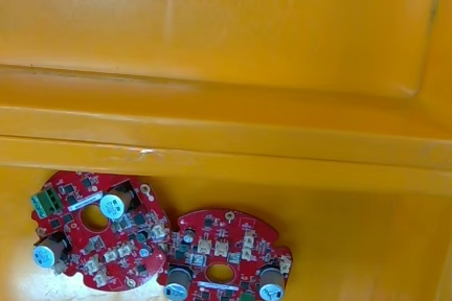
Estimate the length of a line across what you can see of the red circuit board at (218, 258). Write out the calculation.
Actual span: about 8.4 cm
Opposite edges: (166, 245), (287, 276)
Span in the image = sqrt((287 - 166)^2 + (276 - 245)^2) = 125 px
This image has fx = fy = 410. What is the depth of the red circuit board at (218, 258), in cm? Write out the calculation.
Depth = focal length * actual span / span in the image = 410 * 8.4 / 125 = 27.6 cm
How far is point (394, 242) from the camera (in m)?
0.275
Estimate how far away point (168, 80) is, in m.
0.246
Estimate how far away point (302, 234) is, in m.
0.280
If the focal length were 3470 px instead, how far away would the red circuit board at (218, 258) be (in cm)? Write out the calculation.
Depth = focal length * actual span / span in the image = 3470 * 8.4 / 125 = 233.2 cm
